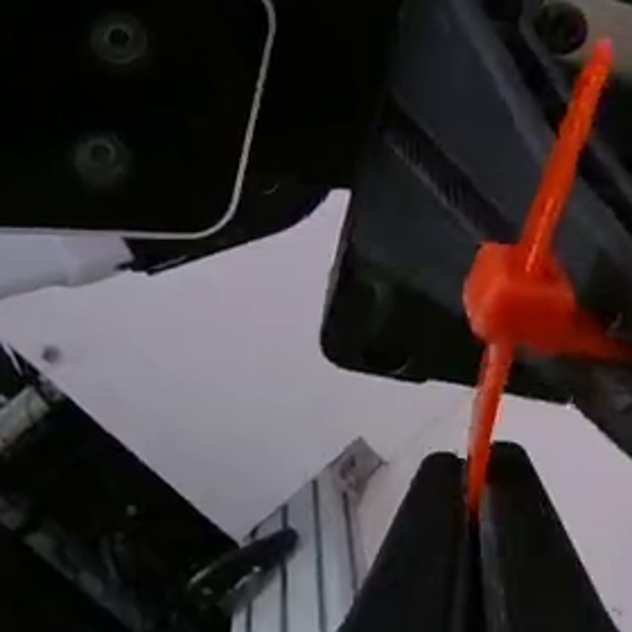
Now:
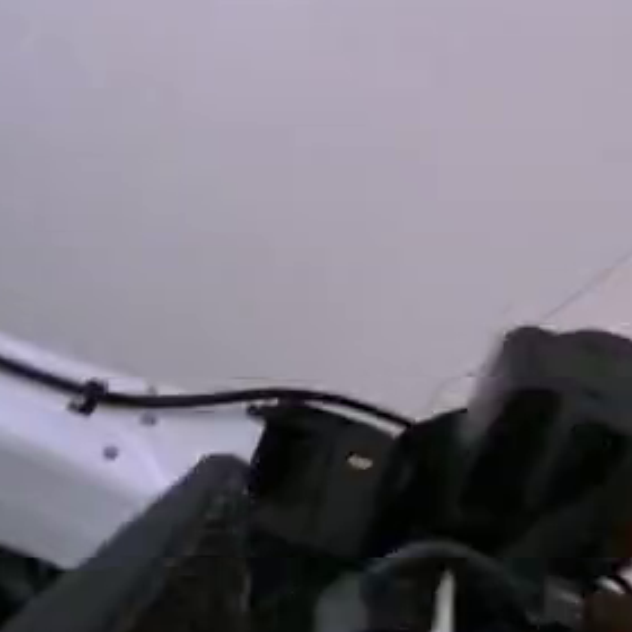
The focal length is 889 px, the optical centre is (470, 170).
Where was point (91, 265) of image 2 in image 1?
hidden
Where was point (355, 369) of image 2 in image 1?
hidden
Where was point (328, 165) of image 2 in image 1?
hidden
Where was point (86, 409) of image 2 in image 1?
moved
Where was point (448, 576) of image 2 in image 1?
moved
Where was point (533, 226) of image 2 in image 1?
hidden
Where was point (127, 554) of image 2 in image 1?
on the gripper
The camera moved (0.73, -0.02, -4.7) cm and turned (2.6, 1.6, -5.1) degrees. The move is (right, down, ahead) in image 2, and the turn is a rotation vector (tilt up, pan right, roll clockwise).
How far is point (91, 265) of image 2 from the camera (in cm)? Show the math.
Same point in image 1: hidden, so can't triangulate
Depth ≈ 80.9 cm
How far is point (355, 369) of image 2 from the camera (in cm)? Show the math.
Same point in image 1: hidden, so can't triangulate
Depth ≈ 88.4 cm
